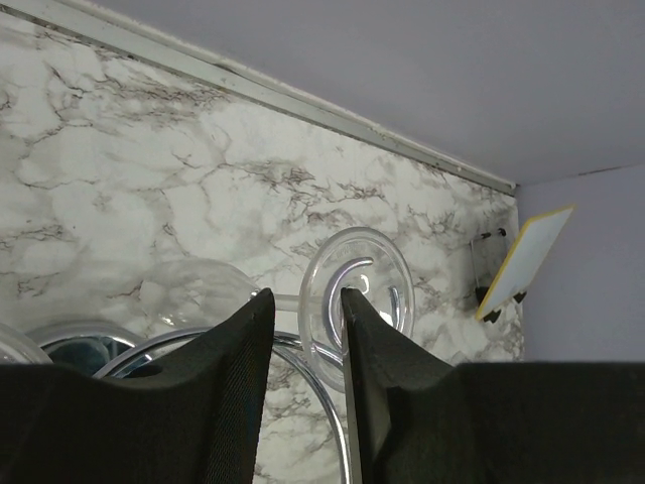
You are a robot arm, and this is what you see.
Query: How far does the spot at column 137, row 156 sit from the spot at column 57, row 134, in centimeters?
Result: 6.2 cm
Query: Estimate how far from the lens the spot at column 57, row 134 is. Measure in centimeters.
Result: 31.7 cm
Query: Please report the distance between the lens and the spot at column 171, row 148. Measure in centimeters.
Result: 38.2 cm
